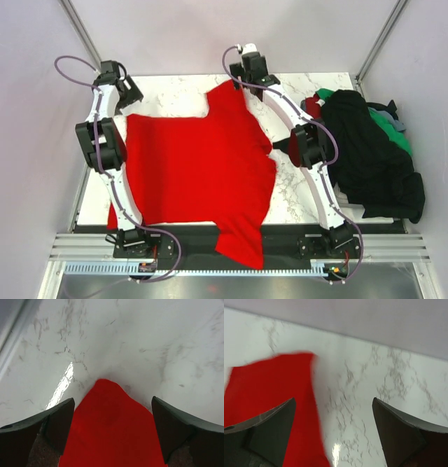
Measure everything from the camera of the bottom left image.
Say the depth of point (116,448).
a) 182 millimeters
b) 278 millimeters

b

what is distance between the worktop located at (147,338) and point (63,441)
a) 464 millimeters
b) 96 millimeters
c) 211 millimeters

c

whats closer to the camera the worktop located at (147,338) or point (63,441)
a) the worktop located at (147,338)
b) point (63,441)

b

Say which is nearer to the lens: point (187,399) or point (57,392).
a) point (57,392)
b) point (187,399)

a

